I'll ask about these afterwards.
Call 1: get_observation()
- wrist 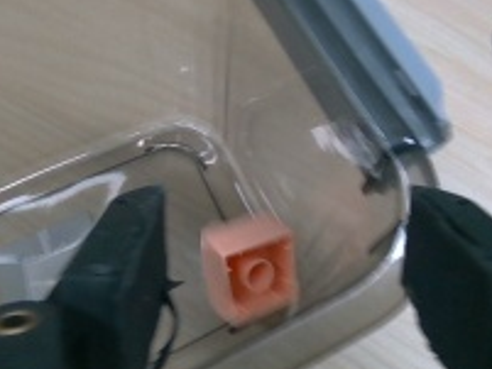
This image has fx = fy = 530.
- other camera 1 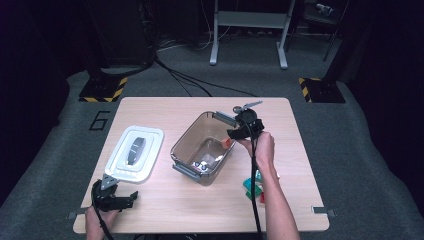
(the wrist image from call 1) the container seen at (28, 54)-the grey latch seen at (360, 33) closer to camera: grey latch
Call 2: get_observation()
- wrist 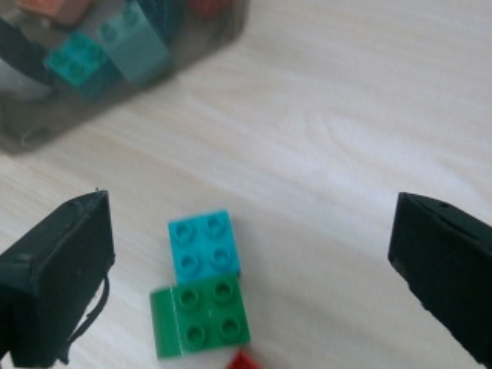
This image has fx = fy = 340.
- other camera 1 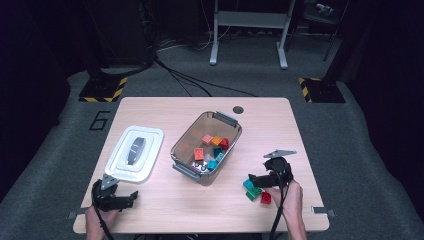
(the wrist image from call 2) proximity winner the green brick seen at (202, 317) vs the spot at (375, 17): green brick seen at (202, 317)
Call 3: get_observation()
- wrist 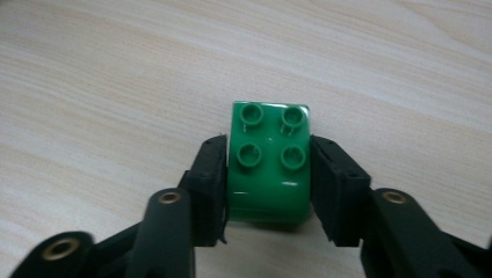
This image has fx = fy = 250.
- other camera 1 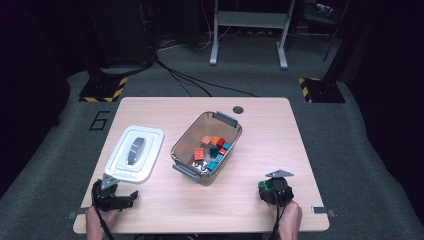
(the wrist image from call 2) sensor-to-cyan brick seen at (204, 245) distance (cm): 16.5
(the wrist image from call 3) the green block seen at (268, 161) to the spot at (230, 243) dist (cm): 4.3
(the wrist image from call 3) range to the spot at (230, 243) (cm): 10.6
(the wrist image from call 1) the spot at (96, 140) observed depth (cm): 28.1
